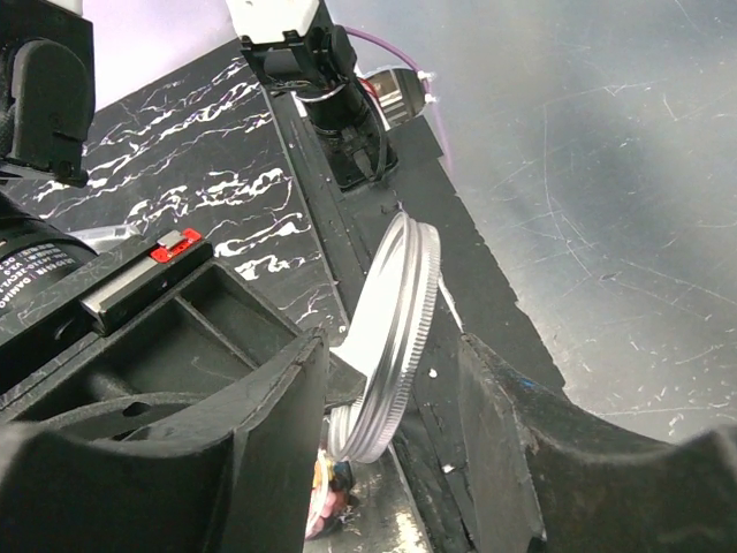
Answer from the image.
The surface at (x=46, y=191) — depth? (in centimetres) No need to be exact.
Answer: 69 cm
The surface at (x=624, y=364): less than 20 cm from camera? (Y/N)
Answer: N
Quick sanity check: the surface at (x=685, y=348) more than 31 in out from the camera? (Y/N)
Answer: N
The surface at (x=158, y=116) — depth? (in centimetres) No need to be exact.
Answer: 69 cm
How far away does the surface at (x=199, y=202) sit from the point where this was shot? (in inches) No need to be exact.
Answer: 23 in
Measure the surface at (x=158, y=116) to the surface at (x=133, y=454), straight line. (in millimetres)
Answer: 734 mm
